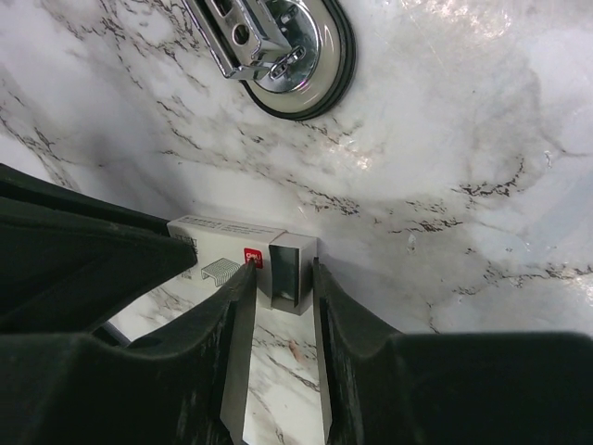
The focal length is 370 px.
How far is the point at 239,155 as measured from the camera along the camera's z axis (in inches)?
6.04

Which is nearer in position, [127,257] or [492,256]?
[492,256]

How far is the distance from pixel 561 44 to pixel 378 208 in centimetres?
6.9

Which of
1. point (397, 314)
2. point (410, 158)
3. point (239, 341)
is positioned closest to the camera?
point (239, 341)

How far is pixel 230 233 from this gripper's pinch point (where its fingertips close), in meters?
0.028

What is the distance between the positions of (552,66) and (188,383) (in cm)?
11.7

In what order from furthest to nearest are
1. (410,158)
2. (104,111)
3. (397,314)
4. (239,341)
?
(104,111), (397,314), (410,158), (239,341)

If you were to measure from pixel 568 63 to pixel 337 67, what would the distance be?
63mm

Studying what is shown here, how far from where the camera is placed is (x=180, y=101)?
0.158 m

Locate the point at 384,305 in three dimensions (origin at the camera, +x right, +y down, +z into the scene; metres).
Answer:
(0.035, 0.033, 0.146)

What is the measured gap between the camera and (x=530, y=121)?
0.341ft

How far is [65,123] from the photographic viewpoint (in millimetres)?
198

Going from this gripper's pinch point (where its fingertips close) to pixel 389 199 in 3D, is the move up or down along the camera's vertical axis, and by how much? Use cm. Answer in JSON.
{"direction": "up", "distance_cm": 2.8}

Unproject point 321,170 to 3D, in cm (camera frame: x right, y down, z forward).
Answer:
(0.8, -2.1, 13.9)

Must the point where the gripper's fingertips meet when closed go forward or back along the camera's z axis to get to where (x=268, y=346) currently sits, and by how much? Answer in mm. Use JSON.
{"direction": "forward", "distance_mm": 36}

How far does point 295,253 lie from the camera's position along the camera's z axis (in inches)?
5.44

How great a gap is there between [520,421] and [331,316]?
0.209ft

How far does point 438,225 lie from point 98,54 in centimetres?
17.0

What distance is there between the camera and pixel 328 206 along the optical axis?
0.142m

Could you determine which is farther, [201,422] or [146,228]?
[146,228]

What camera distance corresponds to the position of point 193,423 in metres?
0.064

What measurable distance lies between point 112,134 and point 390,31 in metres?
0.143

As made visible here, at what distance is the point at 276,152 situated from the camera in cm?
14.5

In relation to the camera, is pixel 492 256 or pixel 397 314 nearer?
pixel 492 256

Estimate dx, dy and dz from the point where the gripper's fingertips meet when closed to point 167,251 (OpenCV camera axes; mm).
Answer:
(-49, -8, 3)

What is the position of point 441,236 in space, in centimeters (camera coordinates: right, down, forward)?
(5.0, 0.4, 12.7)

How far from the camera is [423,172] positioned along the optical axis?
12.2 centimetres
